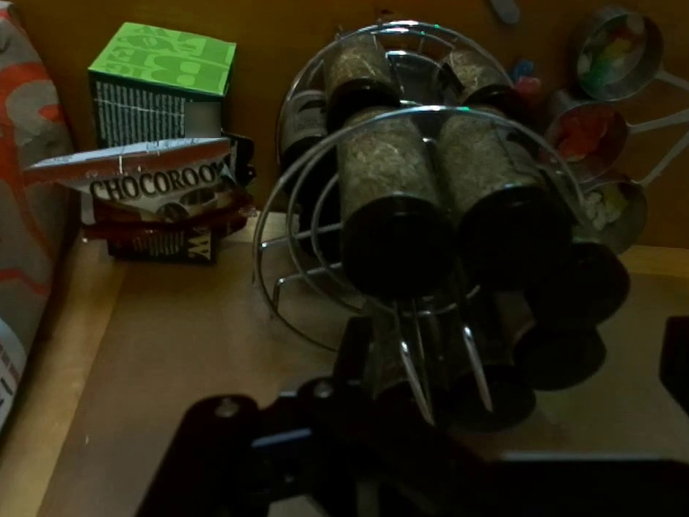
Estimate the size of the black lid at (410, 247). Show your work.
True size ≈ 4.2 cm
Edge pixels: (342, 247), (453, 247)
Size in the image = 453 − 342 = 111 px
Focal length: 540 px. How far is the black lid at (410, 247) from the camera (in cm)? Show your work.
Depth = focal length × true size ÷ size in the image = 540 × 4.2 ÷ 111 = 20.4 cm
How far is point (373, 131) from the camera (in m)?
0.238
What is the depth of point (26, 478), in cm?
27.3
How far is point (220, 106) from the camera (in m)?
0.307
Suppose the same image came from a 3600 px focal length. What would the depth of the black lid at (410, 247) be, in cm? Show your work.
Depth = focal length × true size ÷ size in the image = 3600 × 4.2 ÷ 111 = 136.2 cm
